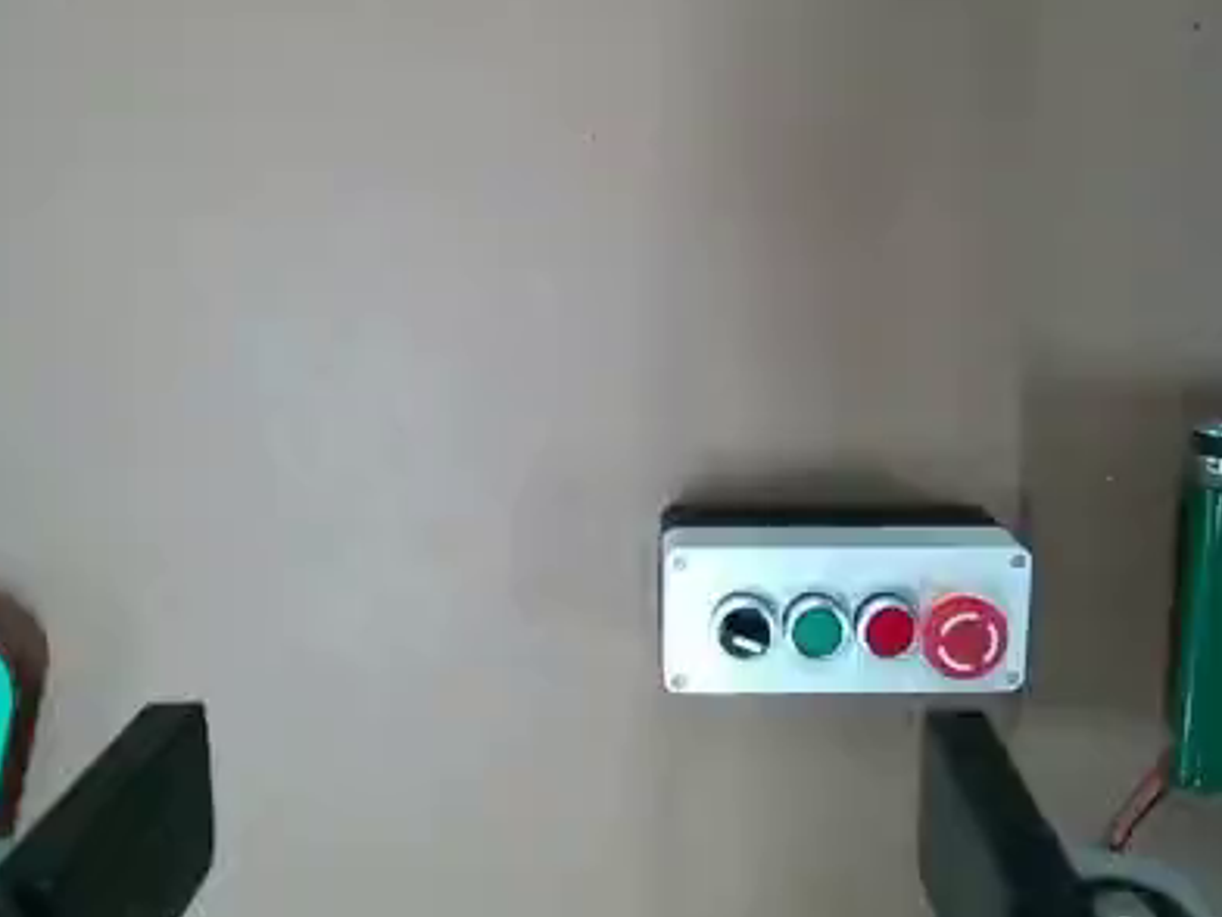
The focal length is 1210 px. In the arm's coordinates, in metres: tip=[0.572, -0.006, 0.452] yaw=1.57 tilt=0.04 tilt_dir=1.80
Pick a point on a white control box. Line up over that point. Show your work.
White control box: pixel (768, 606)
Going straight down, the gripper lands at: (603, 329)
Error right in the image ≈ 0.075 m
Error up in the image ≈ -0.121 m
Image right, in the arm's axes = (cos(yaw), sin(yaw)) = (cos(1.57), sin(1.57)) = (0.001, 1.000)
Image up, in the arm's axes = (-sin(yaw), cos(yaw)) = (-1.000, 0.001)
Move = error right × image right + error up × image up = 0.075 × (0.001, 1.000) + (-0.121) × (-1.000, 0.001) = (0.121, 0.075) m
New position = tip + move = (0.572, -0.006) + (0.121, 0.075) = (0.693, 0.069) m
Distance to move = √(0.121² + 0.075²) = 0.142 m
Lined up before moving (within 0.02 m)? 0.142 ≥ 0.02, so no
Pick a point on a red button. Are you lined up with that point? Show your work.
Red button: pixel (967, 628)
Going straight down, the gripper lands at: (603, 329)
Error right in the image ≈ 0.164 m
Error up in the image ≈ -0.128 m
Image right, in the arm's axes = (cos(yaw), sin(yaw)) = (cos(1.57), sin(1.57)) = (0.001, 1.000)
Image up, in the arm's axes = (-sin(yaw), cos(yaw)) = (-1.000, 0.001)
Move = error right × image right + error up × image up = 0.164 × (0.001, 1.000) + (-0.128) × (-1.000, 0.001) = (0.128, 0.164) m
New position = tip + move = (0.572, -0.006) + (0.128, 0.164) = (0.700, 0.158) m
Distance to move = √(0.128² + 0.164²) = 0.208 m
Lined up (within 0.02 m)? 0.208 ≥ 0.02, so no
